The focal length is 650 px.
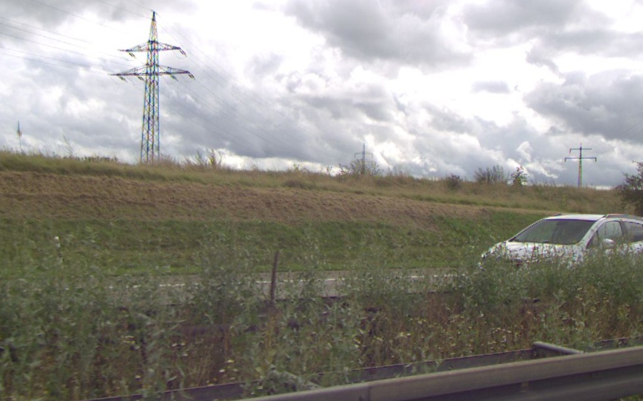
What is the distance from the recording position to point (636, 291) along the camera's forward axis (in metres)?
6.57

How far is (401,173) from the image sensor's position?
3747 cm

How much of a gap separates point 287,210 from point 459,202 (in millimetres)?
9617

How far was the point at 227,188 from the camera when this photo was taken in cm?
2347

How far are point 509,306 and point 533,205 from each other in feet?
97.3

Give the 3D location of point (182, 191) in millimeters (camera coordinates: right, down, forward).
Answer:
(-4789, -303, 22081)

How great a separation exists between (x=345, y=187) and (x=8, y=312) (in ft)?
80.0

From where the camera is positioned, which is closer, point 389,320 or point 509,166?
point 389,320

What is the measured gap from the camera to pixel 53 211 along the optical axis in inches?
733

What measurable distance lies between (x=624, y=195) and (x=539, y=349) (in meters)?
39.3

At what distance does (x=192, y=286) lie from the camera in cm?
468

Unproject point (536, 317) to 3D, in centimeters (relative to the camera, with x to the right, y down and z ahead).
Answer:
(166, 88, 522)

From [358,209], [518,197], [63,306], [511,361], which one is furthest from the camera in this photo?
[518,197]

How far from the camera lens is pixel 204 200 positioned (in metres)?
22.2

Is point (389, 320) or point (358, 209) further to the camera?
point (358, 209)

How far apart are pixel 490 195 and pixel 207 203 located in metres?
17.0

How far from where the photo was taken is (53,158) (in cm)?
2096

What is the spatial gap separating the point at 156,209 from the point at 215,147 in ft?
35.8

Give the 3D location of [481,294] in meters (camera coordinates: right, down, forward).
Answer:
(1.43, 0.81, 5.95)

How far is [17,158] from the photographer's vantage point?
20.1 m

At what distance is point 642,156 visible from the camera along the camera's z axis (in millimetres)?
39059

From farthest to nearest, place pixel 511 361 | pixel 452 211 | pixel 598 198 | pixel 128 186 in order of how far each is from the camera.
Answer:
1. pixel 598 198
2. pixel 452 211
3. pixel 128 186
4. pixel 511 361

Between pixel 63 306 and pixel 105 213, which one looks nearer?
pixel 63 306
